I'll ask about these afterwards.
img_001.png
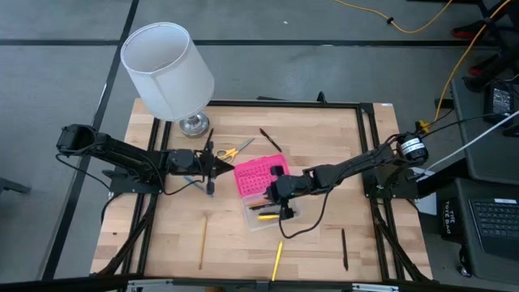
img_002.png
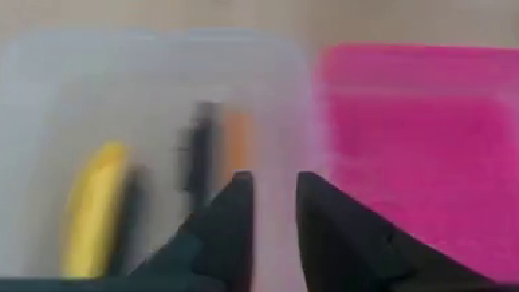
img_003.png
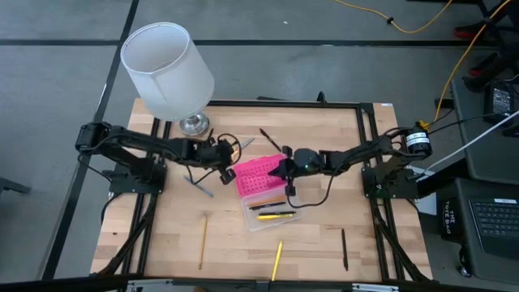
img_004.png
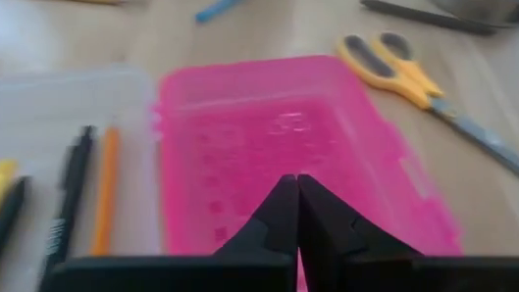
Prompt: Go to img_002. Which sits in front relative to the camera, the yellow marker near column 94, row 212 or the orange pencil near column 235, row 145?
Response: the yellow marker

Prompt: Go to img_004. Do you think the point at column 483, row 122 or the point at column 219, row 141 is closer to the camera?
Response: the point at column 219, row 141

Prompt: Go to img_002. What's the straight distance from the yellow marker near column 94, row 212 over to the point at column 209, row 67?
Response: 8.3 centimeters

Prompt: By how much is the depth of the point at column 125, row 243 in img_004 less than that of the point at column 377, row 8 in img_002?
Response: 8.8 centimeters

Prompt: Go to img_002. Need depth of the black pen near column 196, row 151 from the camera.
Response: 19.4 centimeters

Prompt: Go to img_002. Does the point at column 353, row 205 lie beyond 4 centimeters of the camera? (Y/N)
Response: Y

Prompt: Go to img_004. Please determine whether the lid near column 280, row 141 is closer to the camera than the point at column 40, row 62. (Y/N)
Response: Y

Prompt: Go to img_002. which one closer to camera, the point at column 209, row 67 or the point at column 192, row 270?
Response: the point at column 192, row 270

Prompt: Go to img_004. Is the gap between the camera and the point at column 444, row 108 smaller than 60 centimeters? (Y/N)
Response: Y

